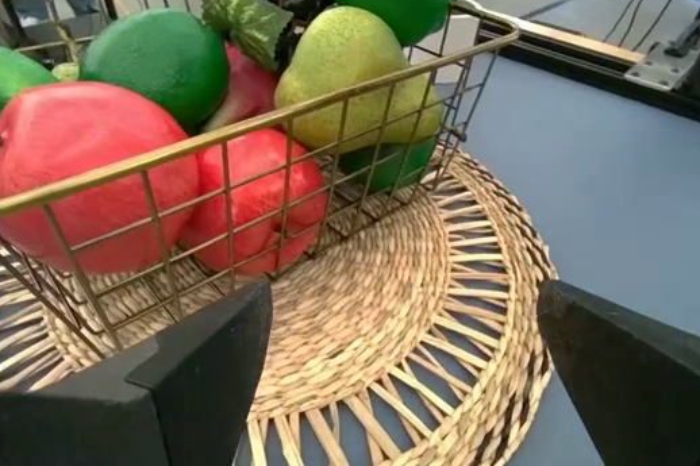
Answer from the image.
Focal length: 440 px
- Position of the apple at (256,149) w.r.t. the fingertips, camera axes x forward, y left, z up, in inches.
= (4.1, 2.4, 2.2)
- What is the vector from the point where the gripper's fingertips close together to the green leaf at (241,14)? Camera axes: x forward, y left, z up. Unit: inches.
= (5.1, 3.0, 5.3)
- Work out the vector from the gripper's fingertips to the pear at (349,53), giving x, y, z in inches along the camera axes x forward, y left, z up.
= (4.1, 0.6, 4.1)
